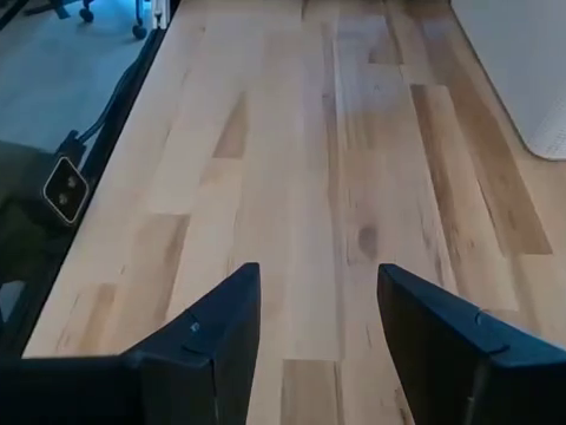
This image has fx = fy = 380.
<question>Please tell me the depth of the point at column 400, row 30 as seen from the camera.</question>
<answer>537 millimeters.</answer>
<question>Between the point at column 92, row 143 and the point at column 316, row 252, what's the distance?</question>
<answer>259 millimeters.</answer>
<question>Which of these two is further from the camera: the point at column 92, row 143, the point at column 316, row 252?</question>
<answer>The point at column 92, row 143.</answer>
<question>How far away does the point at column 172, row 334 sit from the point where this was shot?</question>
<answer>65 millimeters.</answer>
